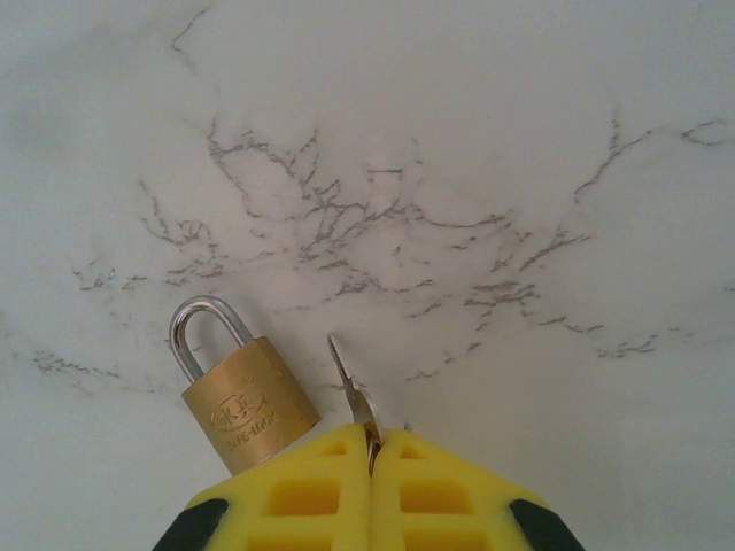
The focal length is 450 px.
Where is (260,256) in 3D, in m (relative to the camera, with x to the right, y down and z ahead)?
(-0.026, -0.006, 0.112)

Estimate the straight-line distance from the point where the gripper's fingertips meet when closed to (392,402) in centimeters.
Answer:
1.4

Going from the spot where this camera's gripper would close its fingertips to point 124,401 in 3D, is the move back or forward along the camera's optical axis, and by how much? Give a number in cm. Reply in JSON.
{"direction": "forward", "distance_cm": 3.0}

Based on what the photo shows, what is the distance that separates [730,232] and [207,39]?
0.412ft

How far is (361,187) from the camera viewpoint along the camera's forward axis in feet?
0.34

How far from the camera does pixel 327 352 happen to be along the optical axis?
4.24 inches

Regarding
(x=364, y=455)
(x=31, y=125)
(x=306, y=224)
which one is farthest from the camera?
(x=31, y=125)

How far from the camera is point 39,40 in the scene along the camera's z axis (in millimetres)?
129

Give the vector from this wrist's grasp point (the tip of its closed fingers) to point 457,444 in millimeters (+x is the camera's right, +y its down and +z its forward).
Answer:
(19, 1, 7)

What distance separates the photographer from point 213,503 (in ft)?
0.21

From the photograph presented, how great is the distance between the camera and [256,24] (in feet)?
0.36

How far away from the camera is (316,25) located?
107 millimetres

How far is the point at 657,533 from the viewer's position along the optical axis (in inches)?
3.55

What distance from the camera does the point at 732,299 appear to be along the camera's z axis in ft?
0.28

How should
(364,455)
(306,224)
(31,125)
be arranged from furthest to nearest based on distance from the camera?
(31,125) → (306,224) → (364,455)

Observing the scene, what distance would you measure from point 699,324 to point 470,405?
0.157ft

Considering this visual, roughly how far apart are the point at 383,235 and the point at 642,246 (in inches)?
2.10

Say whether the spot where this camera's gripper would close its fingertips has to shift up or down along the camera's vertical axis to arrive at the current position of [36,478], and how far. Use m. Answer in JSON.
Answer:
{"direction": "down", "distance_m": 0.023}

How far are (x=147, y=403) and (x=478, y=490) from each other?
0.09 metres

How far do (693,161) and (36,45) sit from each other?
0.17 meters

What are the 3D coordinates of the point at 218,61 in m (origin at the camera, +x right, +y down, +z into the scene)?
(-0.038, -0.055, 0.114)

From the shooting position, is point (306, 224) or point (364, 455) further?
point (306, 224)

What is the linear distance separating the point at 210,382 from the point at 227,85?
73 millimetres

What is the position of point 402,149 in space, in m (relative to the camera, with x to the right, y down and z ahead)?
(0.008, -0.029, 0.102)

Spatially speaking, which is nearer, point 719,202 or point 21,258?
point 719,202

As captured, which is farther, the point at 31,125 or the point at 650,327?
the point at 31,125

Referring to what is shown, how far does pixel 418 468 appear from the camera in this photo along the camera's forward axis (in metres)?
0.07
